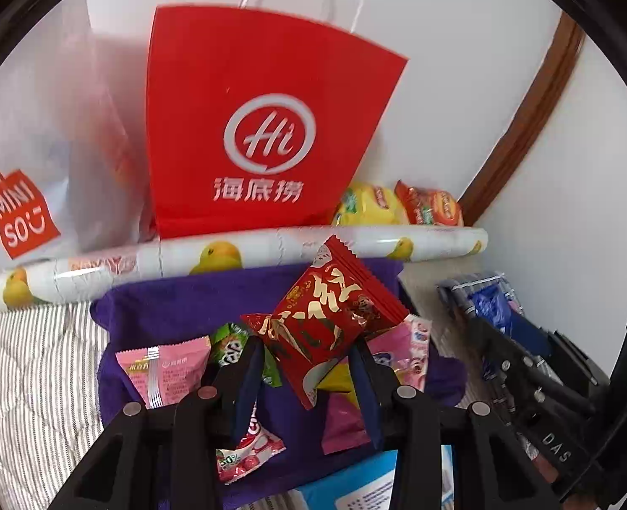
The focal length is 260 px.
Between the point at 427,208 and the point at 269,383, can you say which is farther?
the point at 427,208

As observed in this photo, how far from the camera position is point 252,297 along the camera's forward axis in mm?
267

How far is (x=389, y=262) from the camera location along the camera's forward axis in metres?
0.34

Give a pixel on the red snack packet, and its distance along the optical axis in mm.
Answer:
[331,317], 108 mm

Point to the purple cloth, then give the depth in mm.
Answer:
(171, 304), 225 mm

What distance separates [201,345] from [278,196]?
17.8cm

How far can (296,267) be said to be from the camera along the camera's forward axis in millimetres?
284

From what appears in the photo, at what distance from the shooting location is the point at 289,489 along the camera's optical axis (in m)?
0.13

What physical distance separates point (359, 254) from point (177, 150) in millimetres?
239

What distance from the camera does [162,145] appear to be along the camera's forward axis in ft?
0.60

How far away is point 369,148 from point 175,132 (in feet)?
1.06

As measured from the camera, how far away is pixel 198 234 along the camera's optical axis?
0.916 feet

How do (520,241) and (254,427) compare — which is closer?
(254,427)

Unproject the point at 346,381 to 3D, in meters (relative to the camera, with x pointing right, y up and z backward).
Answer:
(0.030, -0.109, -0.204)

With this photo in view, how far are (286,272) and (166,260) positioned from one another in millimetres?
127

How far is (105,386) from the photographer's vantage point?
0.434 ft

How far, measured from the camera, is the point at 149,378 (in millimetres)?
139

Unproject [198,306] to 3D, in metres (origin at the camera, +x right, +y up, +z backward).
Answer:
(-0.116, -0.050, -0.238)

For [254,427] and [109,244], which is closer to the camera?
[254,427]
